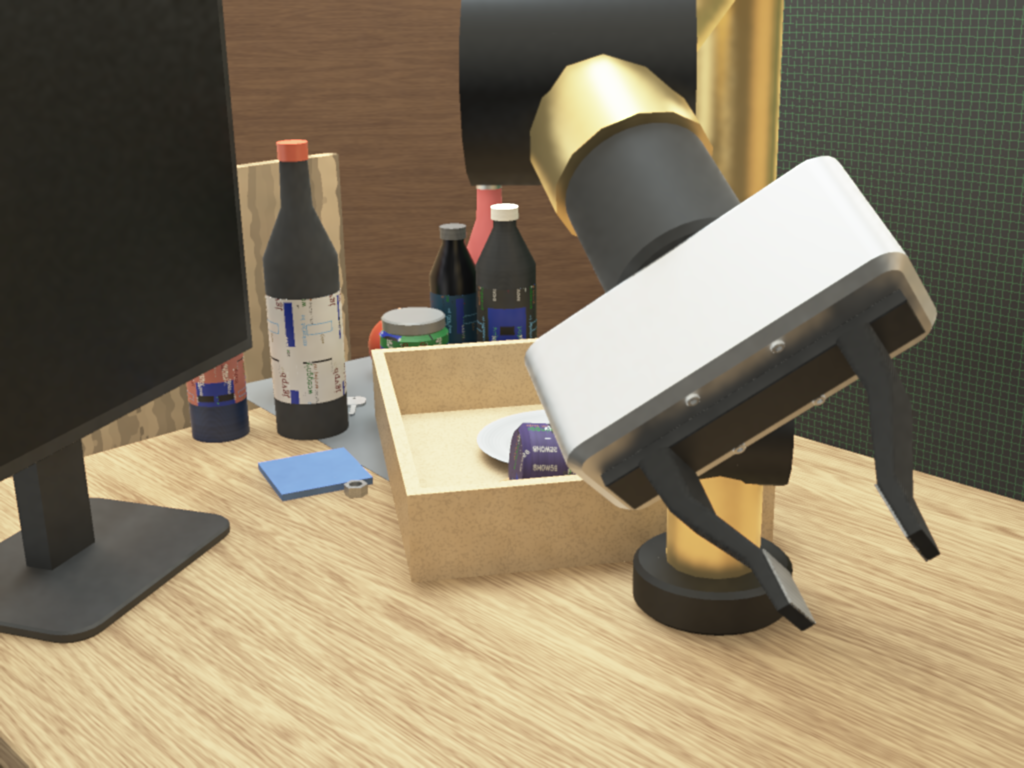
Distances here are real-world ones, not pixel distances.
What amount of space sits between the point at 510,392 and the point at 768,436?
21.15 inches

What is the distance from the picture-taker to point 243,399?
1.311m

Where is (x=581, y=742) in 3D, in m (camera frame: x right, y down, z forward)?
(0.044, 0.225, 0.789)

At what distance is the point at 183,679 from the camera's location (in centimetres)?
86.8

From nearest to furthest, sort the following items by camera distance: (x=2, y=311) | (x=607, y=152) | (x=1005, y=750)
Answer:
(x=607, y=152)
(x=1005, y=750)
(x=2, y=311)

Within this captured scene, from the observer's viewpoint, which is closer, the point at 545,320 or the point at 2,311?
the point at 2,311

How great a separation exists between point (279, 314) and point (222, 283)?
9.0 cm

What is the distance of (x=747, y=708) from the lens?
0.821m

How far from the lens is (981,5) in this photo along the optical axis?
1.347 meters

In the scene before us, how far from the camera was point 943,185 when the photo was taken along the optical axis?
1.427 metres

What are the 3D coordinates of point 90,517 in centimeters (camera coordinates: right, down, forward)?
(-35.1, 11.1, 104.9)

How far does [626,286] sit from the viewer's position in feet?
1.517

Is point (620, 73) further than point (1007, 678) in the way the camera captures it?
No

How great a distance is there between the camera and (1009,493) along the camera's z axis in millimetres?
1454

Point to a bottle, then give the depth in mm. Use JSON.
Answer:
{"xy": [506, 282], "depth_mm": 1371}

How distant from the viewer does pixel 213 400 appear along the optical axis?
128.9cm

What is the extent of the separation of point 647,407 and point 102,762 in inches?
20.02

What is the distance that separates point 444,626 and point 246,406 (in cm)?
47.7
